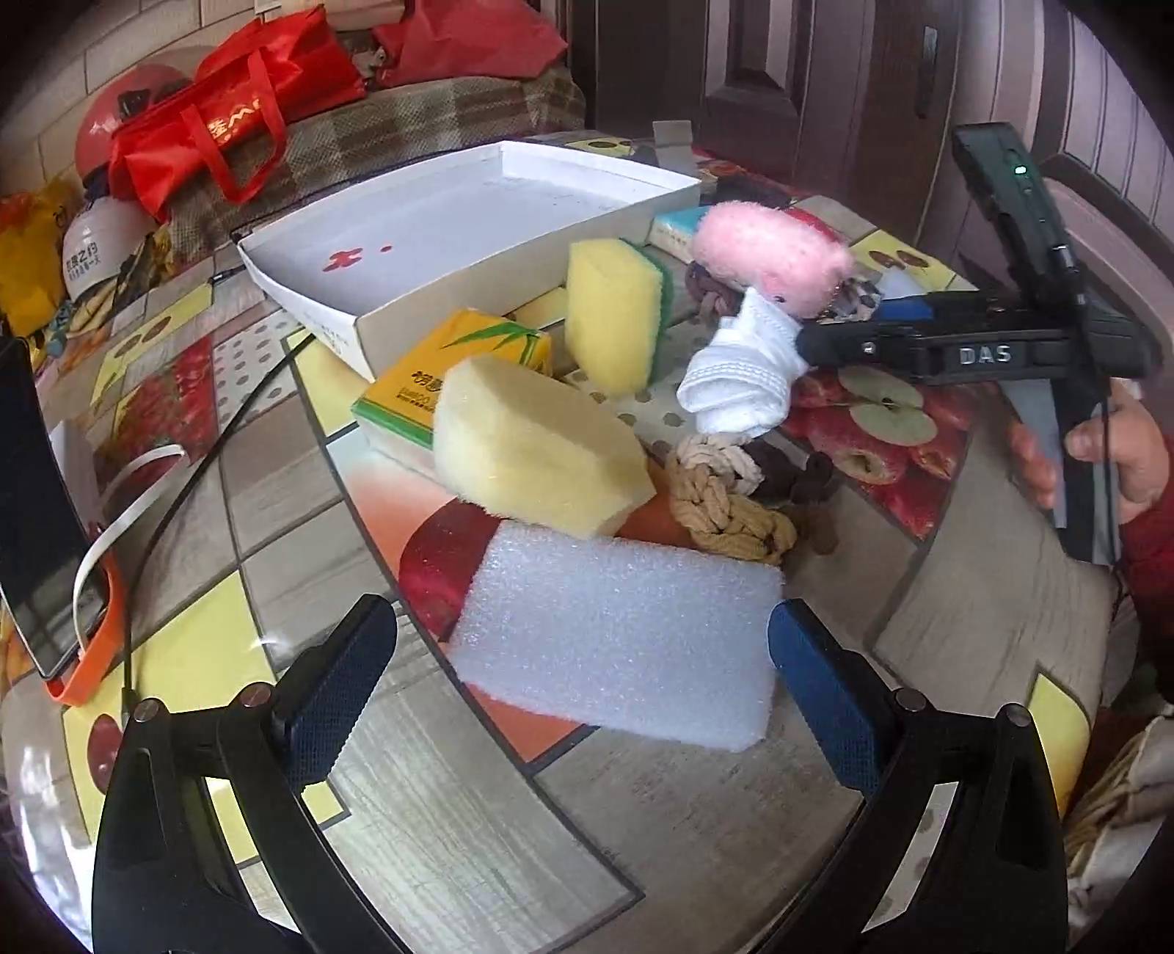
Report the longest visible dimension of the pale yellow sponge @ (536, 448). Answer: 2.6 inches
distance from the yellow-green scrub sponge @ (621, 316) to the white foam block @ (624, 632)? Answer: 4.4 inches
Looking at the picture, what's the actual width of the pale yellow sponge @ (536, 448)? Answer: 1.8 inches
Estimate the real-world distance between the white shallow box @ (353, 323) and the white sock @ (742, 368). Answer: 5.9 inches
